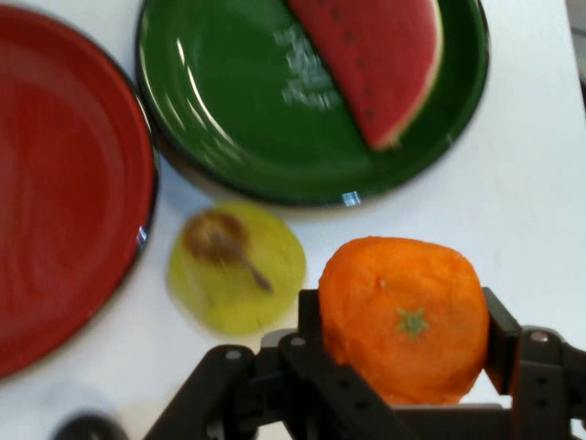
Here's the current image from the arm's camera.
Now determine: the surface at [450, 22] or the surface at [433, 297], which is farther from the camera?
That's the surface at [450, 22].

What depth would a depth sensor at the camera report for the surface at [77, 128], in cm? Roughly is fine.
Estimated at 35 cm.

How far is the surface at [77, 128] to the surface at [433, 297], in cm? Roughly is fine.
Around 28 cm, point to point.

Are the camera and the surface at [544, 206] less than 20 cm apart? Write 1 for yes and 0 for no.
0

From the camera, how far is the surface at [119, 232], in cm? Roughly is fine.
It's roughly 33 cm from the lens.

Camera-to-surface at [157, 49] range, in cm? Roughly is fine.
That's 36 cm.

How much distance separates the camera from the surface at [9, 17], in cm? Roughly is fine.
34 cm or so.

